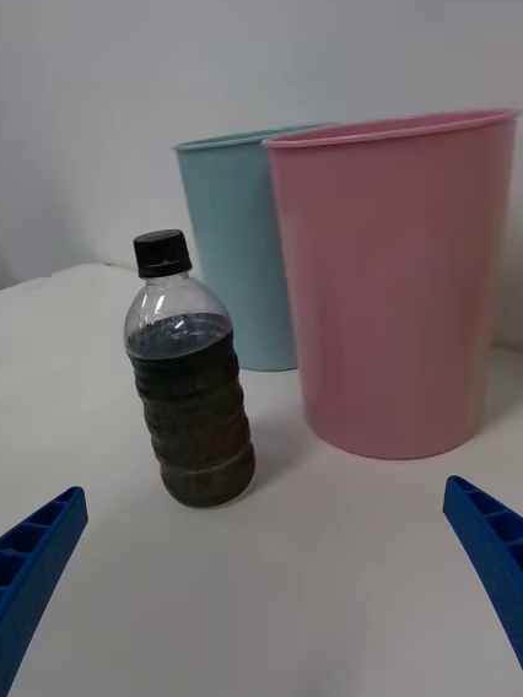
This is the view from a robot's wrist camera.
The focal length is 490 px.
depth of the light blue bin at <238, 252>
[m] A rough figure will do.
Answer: approx. 0.45 metres
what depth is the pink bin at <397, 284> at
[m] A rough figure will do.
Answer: approx. 0.29 metres
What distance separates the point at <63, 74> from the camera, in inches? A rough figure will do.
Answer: approx. 33 inches
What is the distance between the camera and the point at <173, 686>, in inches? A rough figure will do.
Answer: approx. 9 inches
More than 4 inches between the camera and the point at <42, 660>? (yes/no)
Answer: yes
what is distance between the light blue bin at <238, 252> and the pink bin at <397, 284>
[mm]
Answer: approx. 191 millimetres
